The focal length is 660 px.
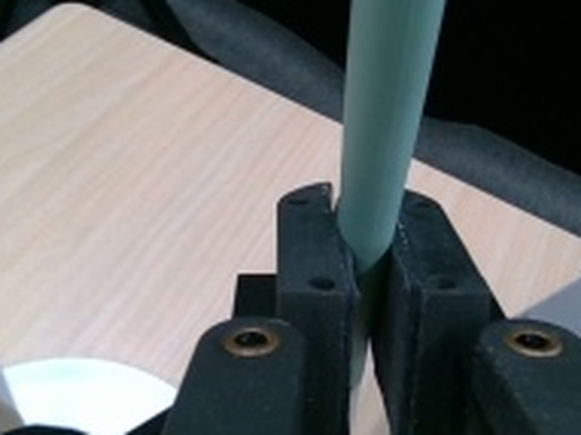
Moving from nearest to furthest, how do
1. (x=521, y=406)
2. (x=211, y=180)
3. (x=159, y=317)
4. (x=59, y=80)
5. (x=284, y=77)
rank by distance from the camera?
(x=521, y=406), (x=159, y=317), (x=211, y=180), (x=59, y=80), (x=284, y=77)

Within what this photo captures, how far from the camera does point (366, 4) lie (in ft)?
0.23

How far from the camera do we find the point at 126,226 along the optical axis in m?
0.48

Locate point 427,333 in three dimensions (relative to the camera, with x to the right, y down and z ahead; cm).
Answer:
(1.7, 1.4, 8.2)

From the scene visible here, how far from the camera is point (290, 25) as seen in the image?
1551 millimetres

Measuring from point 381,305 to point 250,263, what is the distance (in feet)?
1.26

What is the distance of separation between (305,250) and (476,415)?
0.03 m

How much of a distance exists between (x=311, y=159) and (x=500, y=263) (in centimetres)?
17.5

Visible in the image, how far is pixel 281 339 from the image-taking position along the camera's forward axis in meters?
0.08

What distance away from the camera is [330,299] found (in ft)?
0.27

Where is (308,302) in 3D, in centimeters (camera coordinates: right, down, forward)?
(0.2, 1.1, 8.3)

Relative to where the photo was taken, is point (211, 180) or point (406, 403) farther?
point (211, 180)

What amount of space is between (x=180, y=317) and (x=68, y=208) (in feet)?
0.40

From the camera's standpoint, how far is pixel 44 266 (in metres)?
0.45

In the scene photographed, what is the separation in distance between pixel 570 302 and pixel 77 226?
0.34m

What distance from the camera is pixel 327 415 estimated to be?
0.09m

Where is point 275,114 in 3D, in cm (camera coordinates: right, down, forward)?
(-1.3, -9.1, 58.5)

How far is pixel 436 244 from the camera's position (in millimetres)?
93

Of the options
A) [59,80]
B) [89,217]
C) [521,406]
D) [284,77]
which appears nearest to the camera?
[521,406]

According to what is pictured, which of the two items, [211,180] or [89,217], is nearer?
[89,217]

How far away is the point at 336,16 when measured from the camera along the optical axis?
1.48m

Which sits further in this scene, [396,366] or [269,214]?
[269,214]

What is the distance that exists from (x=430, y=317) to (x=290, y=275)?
0.02 m
